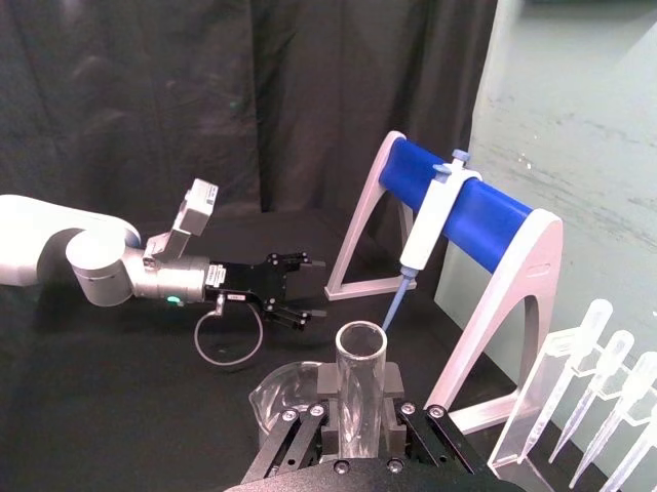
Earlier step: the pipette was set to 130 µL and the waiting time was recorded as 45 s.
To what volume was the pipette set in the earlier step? 130 µL
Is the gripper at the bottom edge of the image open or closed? Closed around a glass tube
Compute the depth of the dark curtain at pixel [205, 101] in camera coordinates. Measure in inches. 30.3
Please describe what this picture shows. The picture shows a laboratory-style workspace with a dark backdrop, in which a gripper in the foreground holds a clear glass vessel while another robot arm, a pipette stand and a rack of plastic droppers are nearby.
What is the distance between the spot at [272, 60] and the dark curtain at pixel [205, 101], measured point to point? Measure in inches. 6.0
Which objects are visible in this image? A robot arm with a black gripper, a glass tube, a glass beaker, a pipette on a blue and white stand, and several plastic droppers in a clear rack are visible.
